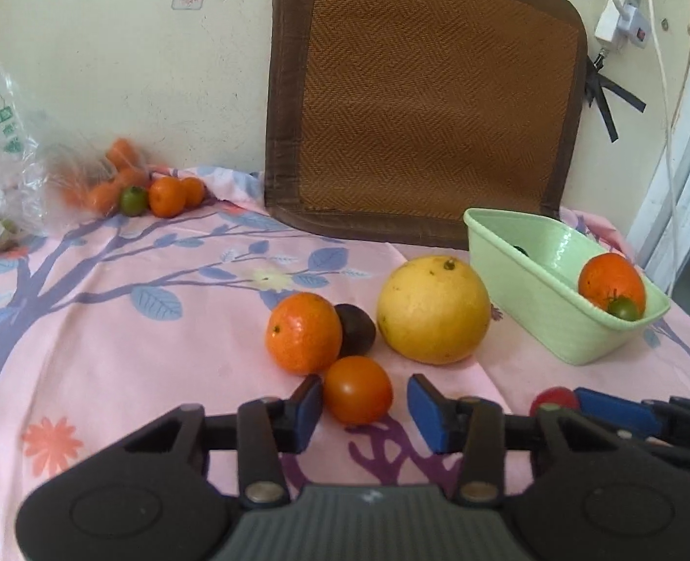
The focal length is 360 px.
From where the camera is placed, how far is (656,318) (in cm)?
19.9

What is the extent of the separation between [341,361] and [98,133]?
38.2 cm

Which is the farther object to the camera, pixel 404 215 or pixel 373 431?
pixel 404 215

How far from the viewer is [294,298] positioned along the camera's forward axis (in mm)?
170

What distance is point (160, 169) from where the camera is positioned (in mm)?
350

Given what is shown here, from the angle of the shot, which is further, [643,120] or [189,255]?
[643,120]

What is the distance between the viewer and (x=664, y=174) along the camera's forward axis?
1.451 ft

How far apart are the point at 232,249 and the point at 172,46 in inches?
9.42

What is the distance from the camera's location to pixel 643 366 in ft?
0.751

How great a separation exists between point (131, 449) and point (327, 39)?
1.214ft

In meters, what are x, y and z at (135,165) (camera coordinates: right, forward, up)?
(-0.223, 0.325, 0.123)

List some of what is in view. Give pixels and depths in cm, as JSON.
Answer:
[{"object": "orange tomato", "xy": [357, 390], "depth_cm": 14.6}, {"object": "mandarin", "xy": [303, 331], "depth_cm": 15.9}, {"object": "woven mat", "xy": [425, 105], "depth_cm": 35.6}, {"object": "dark round fruit", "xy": [357, 336], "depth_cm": 18.3}, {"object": "big yellow citrus", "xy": [434, 310], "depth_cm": 17.6}]

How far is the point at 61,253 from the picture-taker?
0.719ft

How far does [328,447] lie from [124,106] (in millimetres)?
391

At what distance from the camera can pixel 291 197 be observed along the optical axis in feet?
1.234

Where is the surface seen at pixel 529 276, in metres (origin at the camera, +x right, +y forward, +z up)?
(0.125, 0.225, 0.004)

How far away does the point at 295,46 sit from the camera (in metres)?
0.309

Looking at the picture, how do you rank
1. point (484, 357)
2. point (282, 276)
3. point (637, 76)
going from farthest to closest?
point (637, 76), point (282, 276), point (484, 357)
